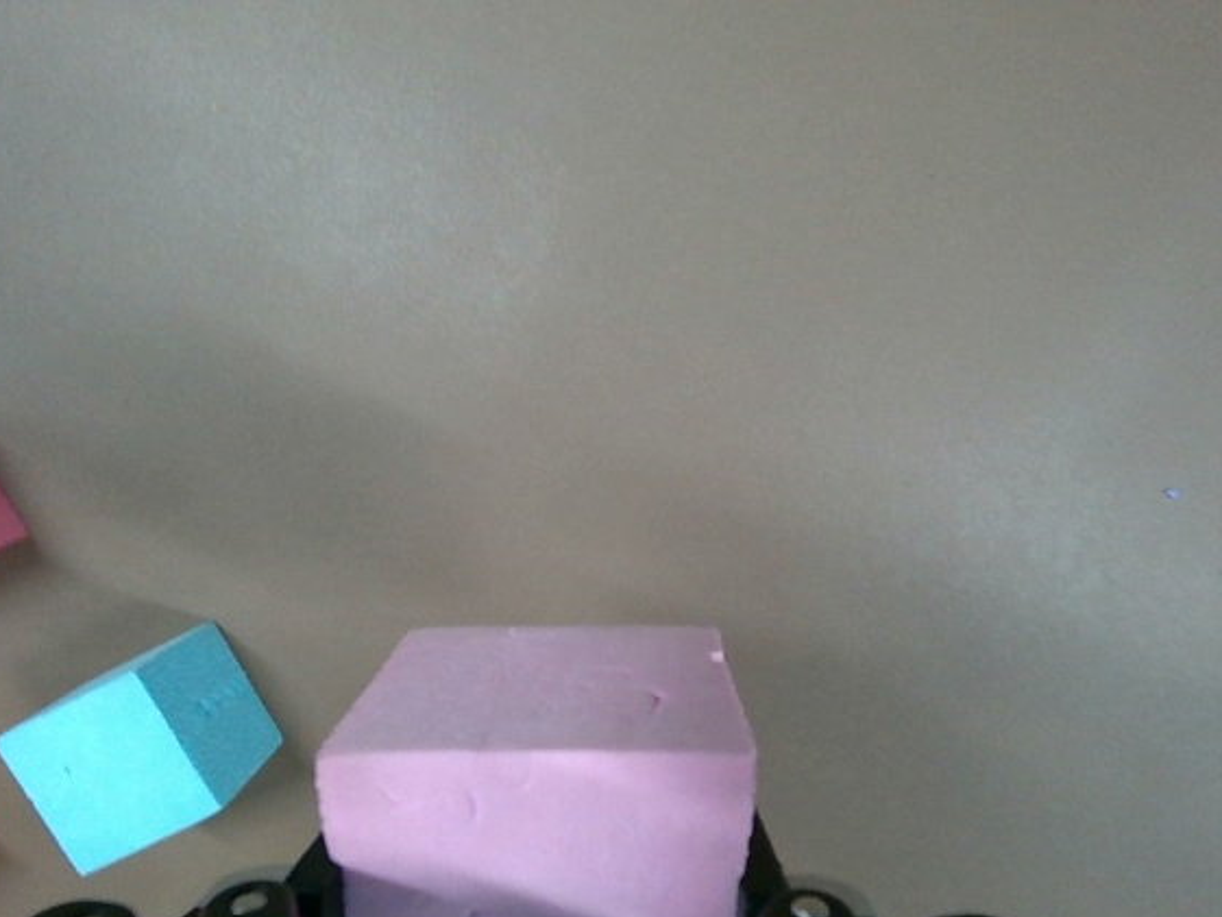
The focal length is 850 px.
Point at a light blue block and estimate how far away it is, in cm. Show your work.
Location: (131, 748)
Edges: (103, 677), (189, 829)
Size in the image = √((189 − 103)² + (829 − 677)²) = 175 px
True size ≈ 6.2 cm
Distance = focal length × true size ÷ size in the image = 850 × 6.2 ÷ 175 = 30.1 cm
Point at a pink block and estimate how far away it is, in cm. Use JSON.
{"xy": [534, 815], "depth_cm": 12.0}
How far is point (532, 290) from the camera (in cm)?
31.7
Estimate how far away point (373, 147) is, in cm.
30.8
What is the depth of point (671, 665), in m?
0.15
